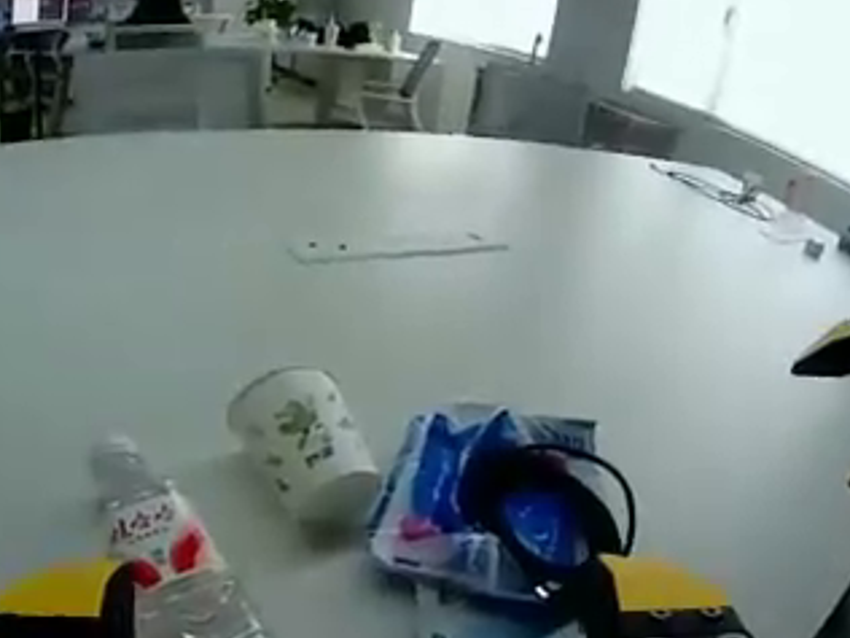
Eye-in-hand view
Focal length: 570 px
I need the width of the white paper cup at <294, 426>. Answer in a sentence.
=> I'd estimate 56 millimetres.
How long do you think the white paper cup at <294, 426> is? Answer in a sentence.
=> It's 95 millimetres long.
Give me the depth of the white paper cup at <294, 426>. Tell me briefly.
=> Roughly 303 millimetres from the viewpoint.
